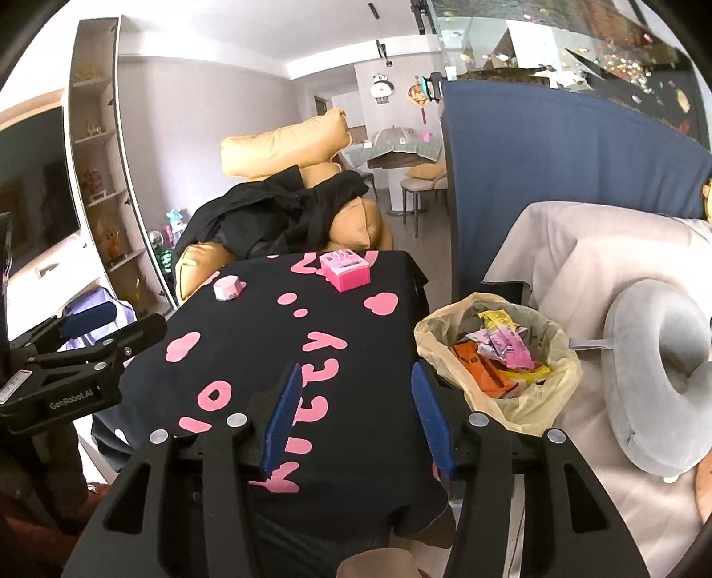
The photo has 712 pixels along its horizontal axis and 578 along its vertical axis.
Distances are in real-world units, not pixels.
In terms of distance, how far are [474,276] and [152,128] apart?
8.937ft

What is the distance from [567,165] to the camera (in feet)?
1.36

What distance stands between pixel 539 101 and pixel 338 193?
0.61 metres

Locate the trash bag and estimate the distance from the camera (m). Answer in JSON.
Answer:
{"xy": [552, 400], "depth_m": 0.246}

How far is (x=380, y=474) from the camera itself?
0.24 m

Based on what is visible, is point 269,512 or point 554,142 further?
point 554,142

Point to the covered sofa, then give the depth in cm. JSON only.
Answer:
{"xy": [592, 262], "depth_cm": 28.0}

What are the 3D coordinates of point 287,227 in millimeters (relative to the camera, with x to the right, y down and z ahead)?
(-243, -253, 927)

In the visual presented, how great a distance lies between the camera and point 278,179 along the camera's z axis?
3.533ft

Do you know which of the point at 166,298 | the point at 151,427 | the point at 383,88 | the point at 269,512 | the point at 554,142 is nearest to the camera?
the point at 269,512

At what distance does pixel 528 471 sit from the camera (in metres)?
0.06

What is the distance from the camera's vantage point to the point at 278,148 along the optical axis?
1118mm

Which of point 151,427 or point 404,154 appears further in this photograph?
point 404,154

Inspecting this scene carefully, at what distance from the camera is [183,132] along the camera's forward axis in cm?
192.3

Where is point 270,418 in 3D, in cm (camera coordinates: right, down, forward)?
(-2.7, 3.8, 7.9)

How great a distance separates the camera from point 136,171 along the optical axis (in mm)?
1545

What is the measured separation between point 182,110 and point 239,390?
2.94 metres

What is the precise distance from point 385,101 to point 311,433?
4.69 meters

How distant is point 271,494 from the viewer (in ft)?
0.73
